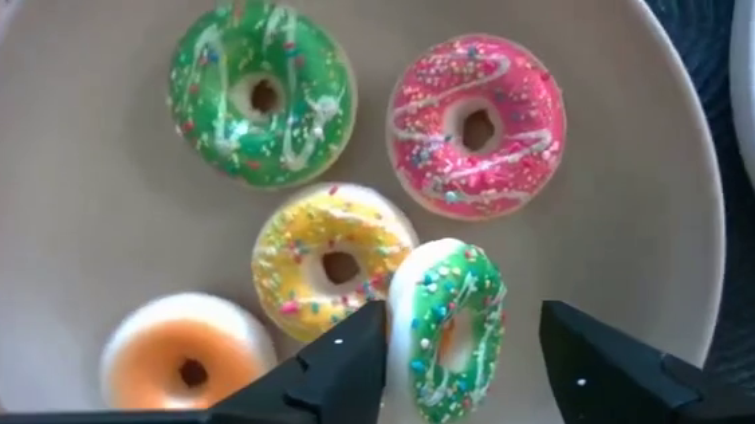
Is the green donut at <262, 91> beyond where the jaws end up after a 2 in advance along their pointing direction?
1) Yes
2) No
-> 2
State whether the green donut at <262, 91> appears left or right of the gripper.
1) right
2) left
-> 2
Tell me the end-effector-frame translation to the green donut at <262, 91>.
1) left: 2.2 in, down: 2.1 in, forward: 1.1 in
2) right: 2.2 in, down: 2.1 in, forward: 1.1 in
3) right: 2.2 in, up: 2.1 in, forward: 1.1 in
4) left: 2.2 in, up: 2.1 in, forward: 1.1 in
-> 4
